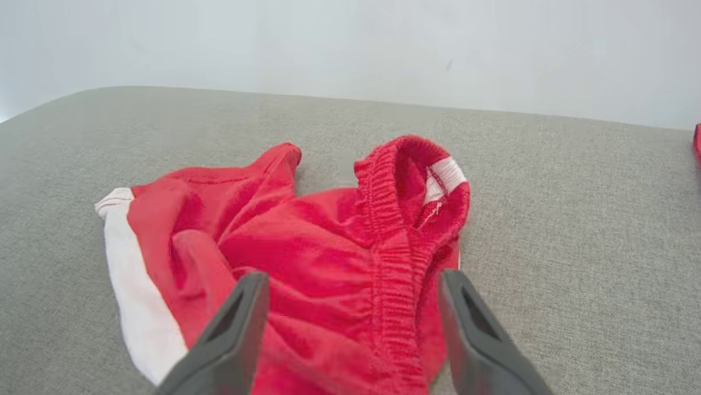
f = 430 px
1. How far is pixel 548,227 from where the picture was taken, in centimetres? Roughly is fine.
~27 centimetres
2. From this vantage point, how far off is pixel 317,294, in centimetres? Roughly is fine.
~18 centimetres
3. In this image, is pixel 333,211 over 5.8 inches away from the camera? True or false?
true
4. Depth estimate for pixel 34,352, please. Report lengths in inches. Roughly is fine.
~9 inches
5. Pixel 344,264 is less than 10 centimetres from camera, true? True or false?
false
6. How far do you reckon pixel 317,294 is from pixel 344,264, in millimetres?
~19 millimetres
